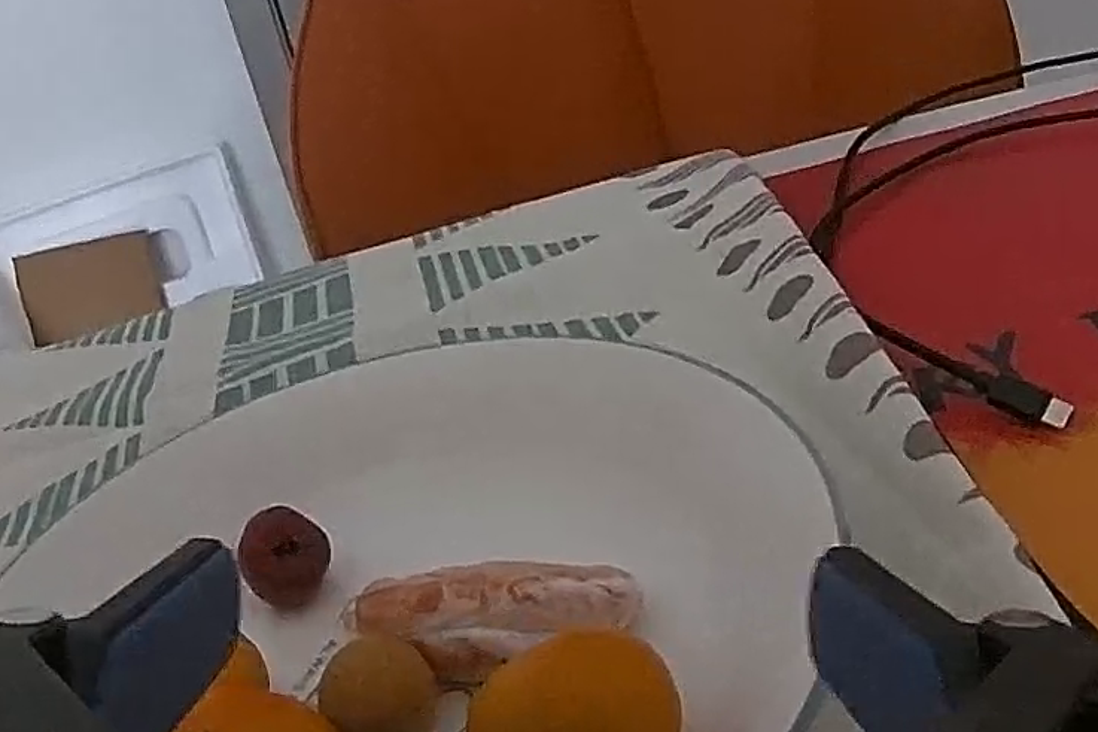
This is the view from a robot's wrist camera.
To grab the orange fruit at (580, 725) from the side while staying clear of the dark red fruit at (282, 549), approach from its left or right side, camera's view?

right

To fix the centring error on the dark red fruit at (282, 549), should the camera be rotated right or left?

left

